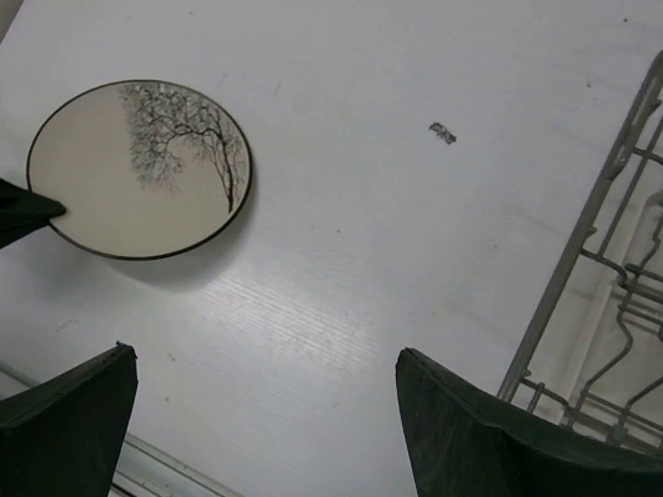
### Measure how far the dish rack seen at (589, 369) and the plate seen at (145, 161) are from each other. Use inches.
roughly 17.2 in

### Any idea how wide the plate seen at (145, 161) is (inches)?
roughly 8.3 in

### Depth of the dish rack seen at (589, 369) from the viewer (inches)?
roughly 14.1 in

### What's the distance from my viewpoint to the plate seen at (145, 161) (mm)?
roughly 499 mm

